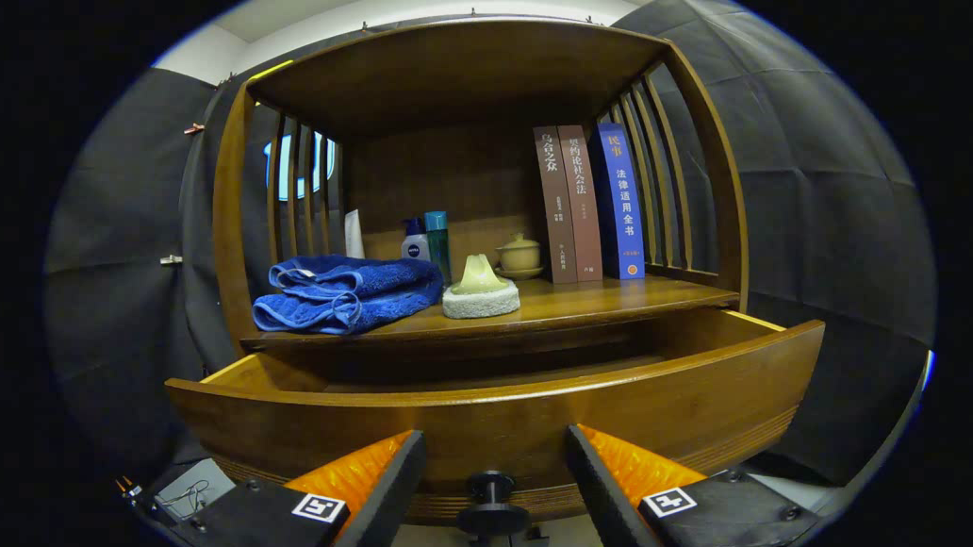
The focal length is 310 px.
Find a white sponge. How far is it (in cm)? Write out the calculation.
Position in the image: (484, 305)
Edges: (442, 306), (518, 293)
Size in the image = √((518 - 442)² + (306 - 293)²) = 77 px
Actual size ≈ 7.0 cm
Depth = focal length × actual size / size in the image = 310 × 7.0 / 77 = 28.2 cm
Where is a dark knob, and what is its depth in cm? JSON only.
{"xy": [492, 512], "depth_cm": 9.9}
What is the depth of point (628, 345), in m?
0.396
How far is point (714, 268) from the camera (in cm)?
73.7
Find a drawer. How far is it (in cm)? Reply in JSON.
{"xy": [685, 380], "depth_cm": 13.0}
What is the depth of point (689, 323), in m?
0.301
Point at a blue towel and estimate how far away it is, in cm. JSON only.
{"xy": [346, 295], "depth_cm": 25.4}
